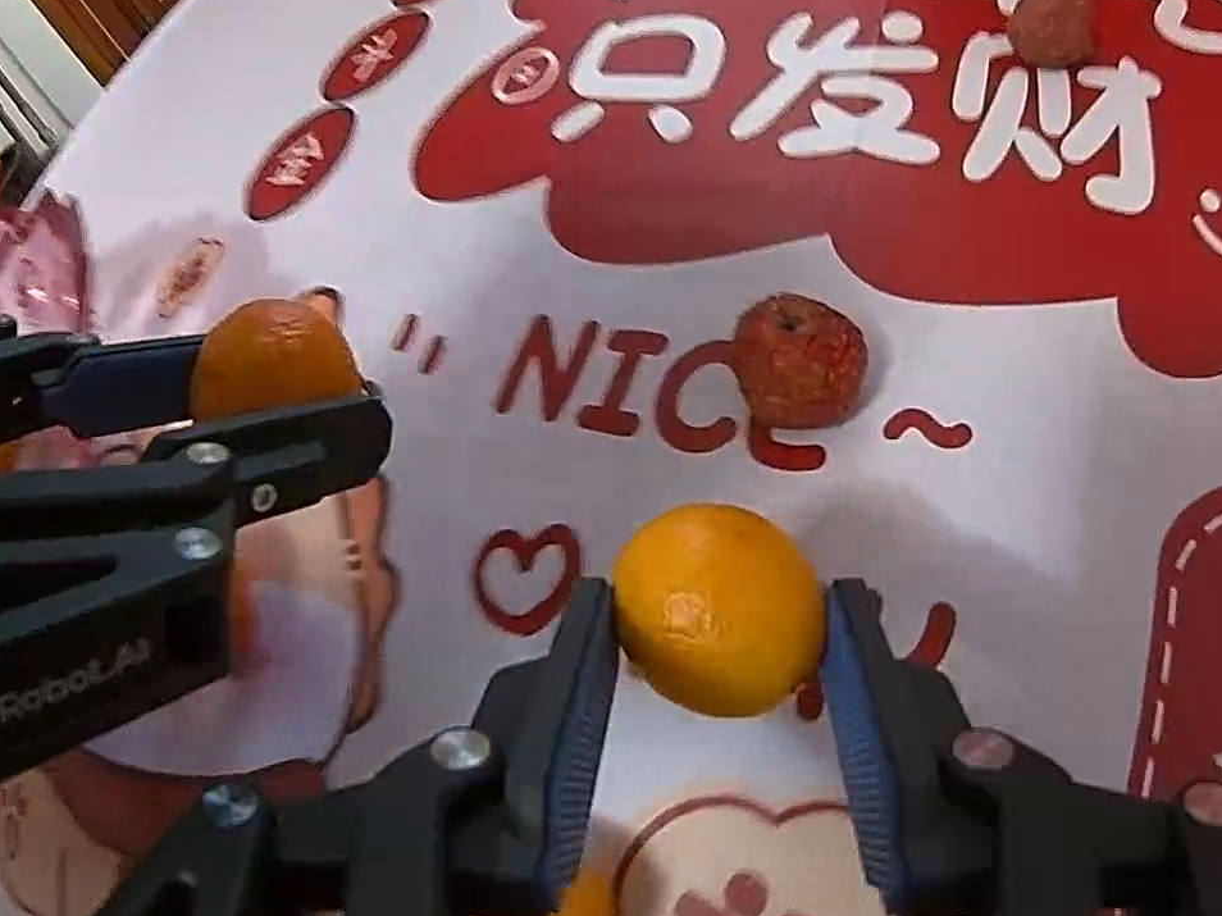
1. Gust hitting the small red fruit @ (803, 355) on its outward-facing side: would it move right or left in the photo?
left
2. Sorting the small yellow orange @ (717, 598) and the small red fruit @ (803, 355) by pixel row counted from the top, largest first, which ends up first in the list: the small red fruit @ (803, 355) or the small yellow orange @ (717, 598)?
the small yellow orange
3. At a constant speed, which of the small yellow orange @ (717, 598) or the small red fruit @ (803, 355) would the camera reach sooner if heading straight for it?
the small yellow orange
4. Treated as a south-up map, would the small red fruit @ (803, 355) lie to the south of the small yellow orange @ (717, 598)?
yes
